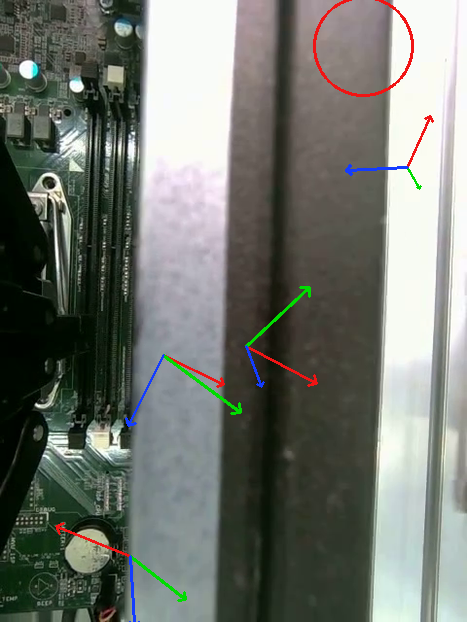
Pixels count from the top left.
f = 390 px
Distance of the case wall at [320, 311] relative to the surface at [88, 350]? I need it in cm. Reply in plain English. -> I'd say 15.8 centimeters.
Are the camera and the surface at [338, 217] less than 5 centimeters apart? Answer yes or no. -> Yes.
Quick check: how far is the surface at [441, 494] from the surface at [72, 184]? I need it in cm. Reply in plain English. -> Around 25.1 centimeters, point to point.
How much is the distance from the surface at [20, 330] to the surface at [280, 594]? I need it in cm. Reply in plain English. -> Close to 7.8 centimeters.
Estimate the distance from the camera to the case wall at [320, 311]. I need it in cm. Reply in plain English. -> It's 2.8 centimeters away.
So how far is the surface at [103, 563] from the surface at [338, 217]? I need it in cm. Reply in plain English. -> It's about 19.4 centimeters.
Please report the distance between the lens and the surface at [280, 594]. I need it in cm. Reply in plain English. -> Estimated at 2.9 centimeters.
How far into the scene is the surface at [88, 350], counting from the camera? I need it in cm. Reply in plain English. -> Its depth is about 16.9 centimeters.
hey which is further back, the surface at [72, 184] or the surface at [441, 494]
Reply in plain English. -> I think the surface at [441, 494].
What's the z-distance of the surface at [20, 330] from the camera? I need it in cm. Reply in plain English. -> Somewhere near 8.6 centimeters.
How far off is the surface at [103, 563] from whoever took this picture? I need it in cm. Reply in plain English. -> Close to 16.8 centimeters.
